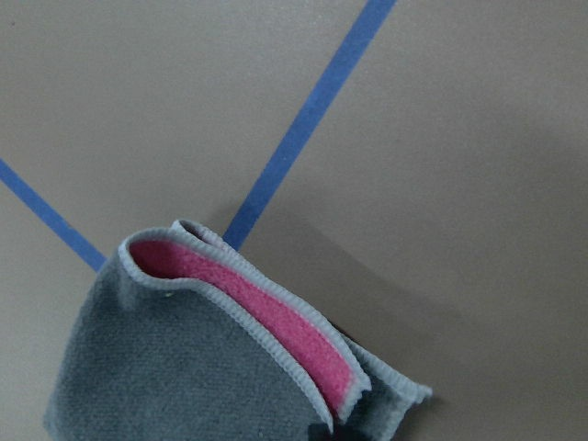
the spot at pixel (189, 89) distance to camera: 20 cm.
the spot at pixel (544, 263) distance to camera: 15 cm.
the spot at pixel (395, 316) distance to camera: 17 cm.
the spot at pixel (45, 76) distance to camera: 23 cm.
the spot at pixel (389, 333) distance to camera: 17 cm.
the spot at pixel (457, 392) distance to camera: 16 cm.
